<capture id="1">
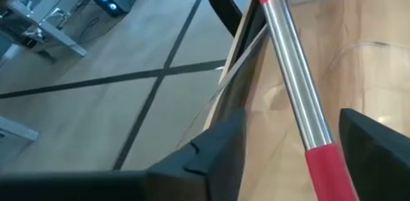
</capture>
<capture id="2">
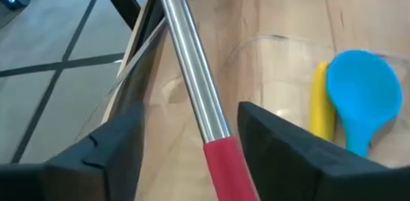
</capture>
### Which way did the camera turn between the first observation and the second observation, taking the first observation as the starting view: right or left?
Right

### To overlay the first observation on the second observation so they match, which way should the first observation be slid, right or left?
Left

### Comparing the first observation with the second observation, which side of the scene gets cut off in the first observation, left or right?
Right

